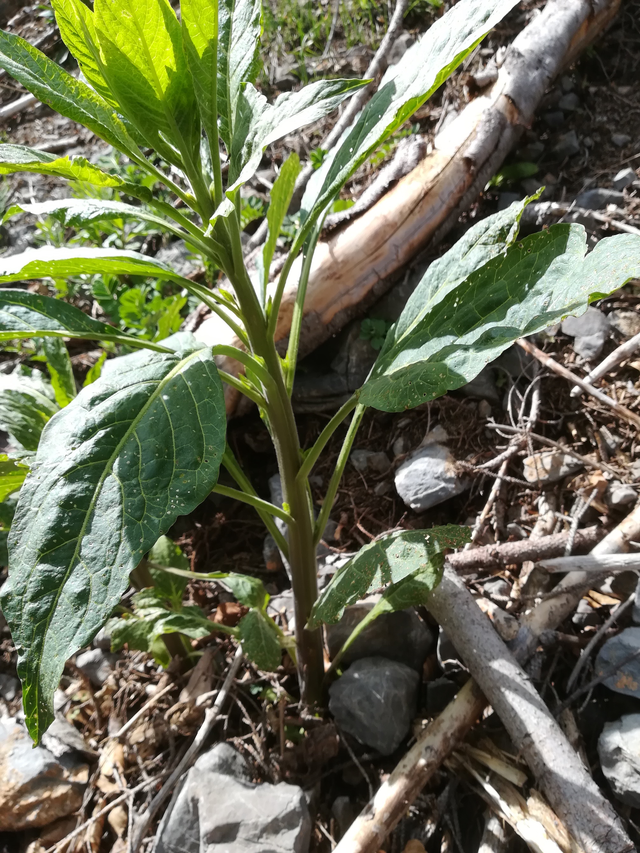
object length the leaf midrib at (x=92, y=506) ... 153 mm
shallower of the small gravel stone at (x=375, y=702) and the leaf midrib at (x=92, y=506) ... The leaf midrib
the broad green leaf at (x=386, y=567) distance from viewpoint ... 307 mm
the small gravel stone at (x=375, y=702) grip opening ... 47 mm
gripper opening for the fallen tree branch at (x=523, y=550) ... 12 mm
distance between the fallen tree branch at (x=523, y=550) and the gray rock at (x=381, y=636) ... 94 mm
